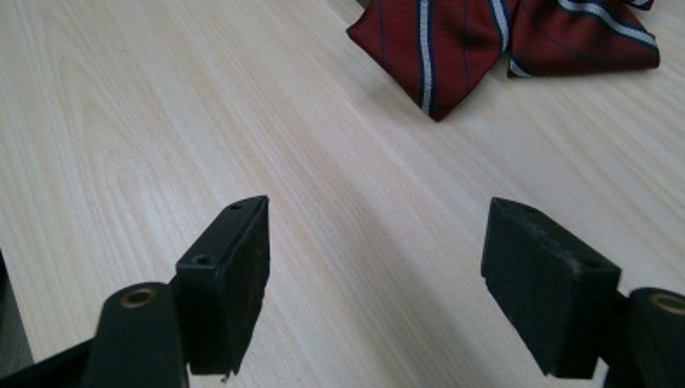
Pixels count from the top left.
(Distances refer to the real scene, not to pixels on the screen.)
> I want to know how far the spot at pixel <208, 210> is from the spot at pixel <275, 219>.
3.5 cm
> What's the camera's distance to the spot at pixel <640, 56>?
17.2 cm
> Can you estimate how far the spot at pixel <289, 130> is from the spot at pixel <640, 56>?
16.8 cm
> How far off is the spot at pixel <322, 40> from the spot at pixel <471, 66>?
8.3 cm
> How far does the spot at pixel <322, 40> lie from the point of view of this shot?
20.8 cm
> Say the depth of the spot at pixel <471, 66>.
17.3 cm
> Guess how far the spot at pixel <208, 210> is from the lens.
18.3 cm
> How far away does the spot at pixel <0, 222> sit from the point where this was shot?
19.4 cm
